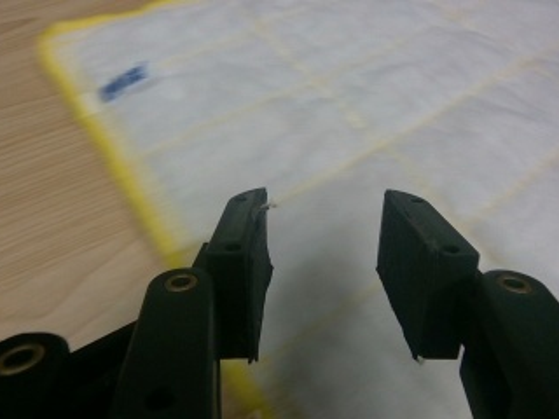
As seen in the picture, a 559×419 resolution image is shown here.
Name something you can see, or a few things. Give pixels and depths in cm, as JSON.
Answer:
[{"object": "white cloth", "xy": [444, 105], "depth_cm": 16.9}, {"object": "small blue label", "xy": [124, 81], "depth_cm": 17.8}]

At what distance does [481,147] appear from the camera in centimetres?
15.7

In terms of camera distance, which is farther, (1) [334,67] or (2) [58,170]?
(1) [334,67]

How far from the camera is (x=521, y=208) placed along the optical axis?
142 mm

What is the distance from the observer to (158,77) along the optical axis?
0.587ft

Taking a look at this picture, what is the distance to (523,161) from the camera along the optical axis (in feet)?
0.502

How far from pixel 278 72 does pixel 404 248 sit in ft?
0.420

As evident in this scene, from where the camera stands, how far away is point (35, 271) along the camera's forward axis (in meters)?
0.131

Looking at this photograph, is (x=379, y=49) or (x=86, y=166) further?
(x=379, y=49)

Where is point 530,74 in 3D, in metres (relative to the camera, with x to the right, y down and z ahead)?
(0.121, -0.065, 0.178)

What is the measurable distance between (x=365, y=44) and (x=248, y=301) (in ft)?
0.534

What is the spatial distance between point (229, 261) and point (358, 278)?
68 mm

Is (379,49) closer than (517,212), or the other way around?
(517,212)

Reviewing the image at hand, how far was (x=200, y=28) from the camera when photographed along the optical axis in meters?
0.198

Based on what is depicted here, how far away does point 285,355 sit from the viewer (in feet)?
0.383

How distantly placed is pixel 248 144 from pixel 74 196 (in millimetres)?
70

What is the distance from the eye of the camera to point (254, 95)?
173 millimetres

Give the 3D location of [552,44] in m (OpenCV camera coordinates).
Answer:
(0.141, -0.085, 0.190)
